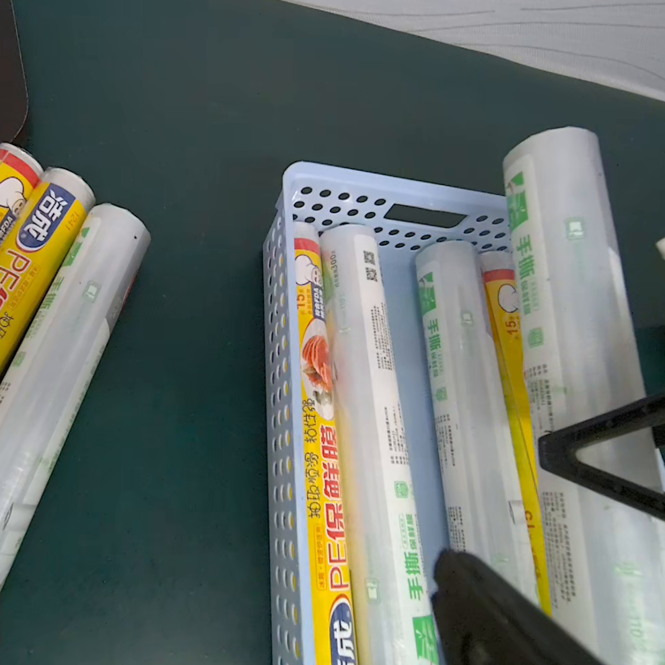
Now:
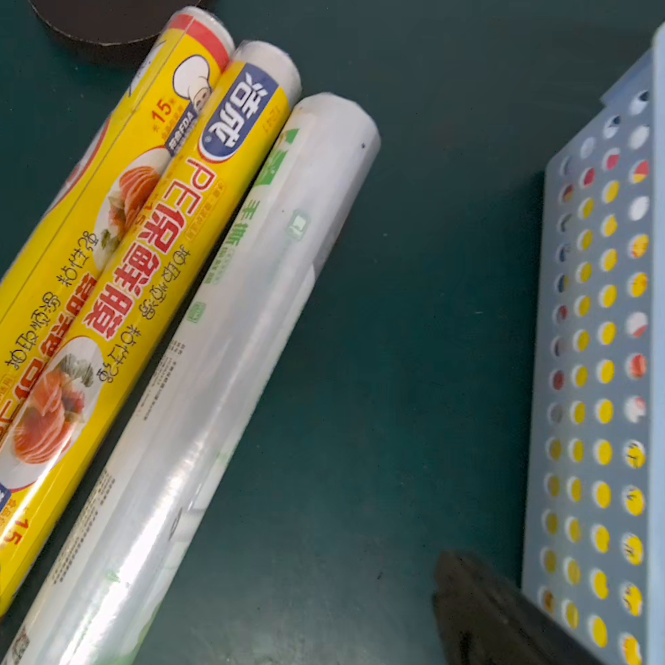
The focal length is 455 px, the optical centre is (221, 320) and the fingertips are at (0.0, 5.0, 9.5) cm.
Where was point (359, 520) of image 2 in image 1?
[158, 501]
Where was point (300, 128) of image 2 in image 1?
[91, 227]
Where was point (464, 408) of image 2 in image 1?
[225, 409]
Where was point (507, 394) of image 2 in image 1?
[252, 395]
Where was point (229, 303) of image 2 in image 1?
[45, 349]
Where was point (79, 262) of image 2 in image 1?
out of view
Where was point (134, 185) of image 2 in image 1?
out of view
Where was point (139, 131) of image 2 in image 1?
out of view
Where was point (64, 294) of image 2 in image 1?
out of view
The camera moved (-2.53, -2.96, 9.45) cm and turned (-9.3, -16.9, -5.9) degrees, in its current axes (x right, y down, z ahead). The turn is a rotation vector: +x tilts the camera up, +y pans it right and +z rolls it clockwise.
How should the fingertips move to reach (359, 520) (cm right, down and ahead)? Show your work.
Match in image 1: (158, 501)
Lens distortion: small
With the camera's turn undone = (158, 501) rotated by (9.3, 16.9, 5.9) degrees = (279, 419)
Parallax in y = 419 - 520 = -101 px
Pixels from centre = 419 - 320 = 99 px
Depth = (focal length * move down - pixels from centre * move ahead) / parallax = (455 * (-2.96) - 99 * 9.45) / (-101) = (-1346.8 - 935.55) / (-101) = -2282.35 / (-101) = 22.6 cm
Right of the camera ~ 6.9 cm
Down from the camera ~ 9.4 cm
Offset = (right, down, depth) - fingertips = (6.9, 9.4, 22.6) - (0.0, 5.0, 9.5) = (6.9, 4.4, 13.1) cm
Is that point where the fingertips would close? no
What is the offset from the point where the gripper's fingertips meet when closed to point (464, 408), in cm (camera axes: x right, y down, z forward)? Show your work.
Match in image 1: (225, 409)
Lens distortion: small
With the camera's turn undone = (225, 409) rotated by (9.3, 16.9, 5.9) degrees = (356, 343)
Parallax in x = 356 - 464 = -108 px
Pixels from centre = 356 - 221 = 135 px
Depth = (focal length * move right - pixels from centre * move ahead) / parallax = (455 * (-2.53) - 135 * 9.45) / (-108) = (-1151.15 - 1275.75) / (-108) = -2426.9 / (-108) = 22.5 cm
Right of the camera ~ 12.0 cm
Down from the camera ~ 4.1 cm
Offset = (right, down, depth) - fingertips = (12.0, 4.1, 22.5) - (0.0, 5.0, 9.5) = (12.0, -0.9, 13.0) cm
Is that point where the fingertips would close? no
